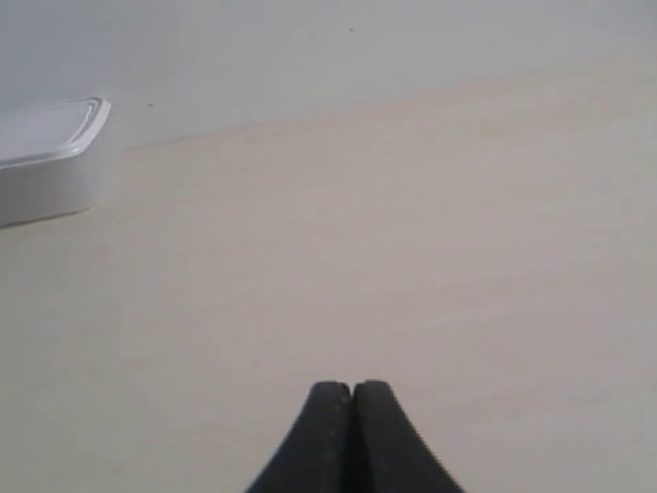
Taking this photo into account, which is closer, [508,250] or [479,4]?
[508,250]

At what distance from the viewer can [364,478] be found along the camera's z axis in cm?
9.0

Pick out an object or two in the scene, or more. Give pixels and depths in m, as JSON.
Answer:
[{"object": "white container", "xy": [4, 163], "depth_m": 0.565}]

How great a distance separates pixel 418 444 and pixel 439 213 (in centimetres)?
41.5

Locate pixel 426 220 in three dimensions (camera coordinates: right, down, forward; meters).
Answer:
(0.073, -0.019, 0.495)

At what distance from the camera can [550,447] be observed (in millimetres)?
318

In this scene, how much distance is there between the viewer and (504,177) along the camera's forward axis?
20.80 inches

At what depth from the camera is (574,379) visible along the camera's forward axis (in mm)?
349

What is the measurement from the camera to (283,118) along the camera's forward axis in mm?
695

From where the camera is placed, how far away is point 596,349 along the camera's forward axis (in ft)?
1.192

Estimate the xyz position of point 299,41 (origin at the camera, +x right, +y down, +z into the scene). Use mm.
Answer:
(-28, -198, 650)

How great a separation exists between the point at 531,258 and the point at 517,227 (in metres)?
0.037

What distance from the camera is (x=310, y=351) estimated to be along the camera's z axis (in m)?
0.400

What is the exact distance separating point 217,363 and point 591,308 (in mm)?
223

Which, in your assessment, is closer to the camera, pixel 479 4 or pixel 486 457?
pixel 486 457

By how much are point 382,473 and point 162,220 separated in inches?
19.56

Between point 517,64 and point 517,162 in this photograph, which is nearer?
point 517,162

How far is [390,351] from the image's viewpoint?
1.275ft
